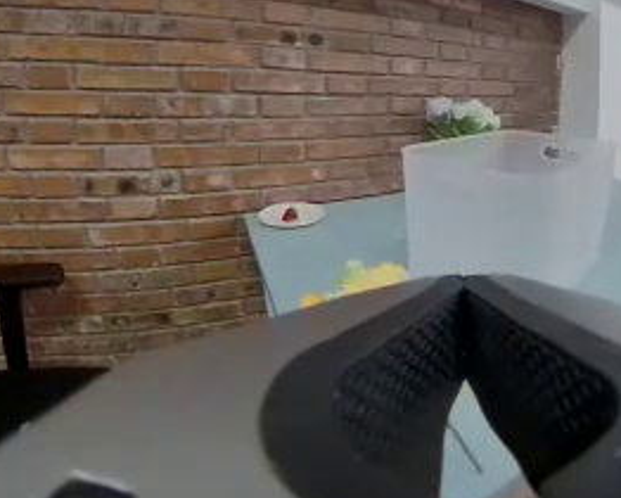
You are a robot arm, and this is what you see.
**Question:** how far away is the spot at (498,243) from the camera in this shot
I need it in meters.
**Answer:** I'd say 0.411 meters.

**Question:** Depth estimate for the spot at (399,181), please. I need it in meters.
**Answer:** Approximately 1.040 meters.

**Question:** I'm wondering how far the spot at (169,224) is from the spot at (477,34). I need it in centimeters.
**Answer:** About 105.6 centimeters, straight-line.

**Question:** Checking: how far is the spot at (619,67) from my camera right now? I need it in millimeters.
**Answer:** Approximately 921 millimeters.

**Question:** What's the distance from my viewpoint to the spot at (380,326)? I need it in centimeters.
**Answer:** Looks like 9.0 centimeters.

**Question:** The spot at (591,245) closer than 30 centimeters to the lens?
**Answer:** Nope.

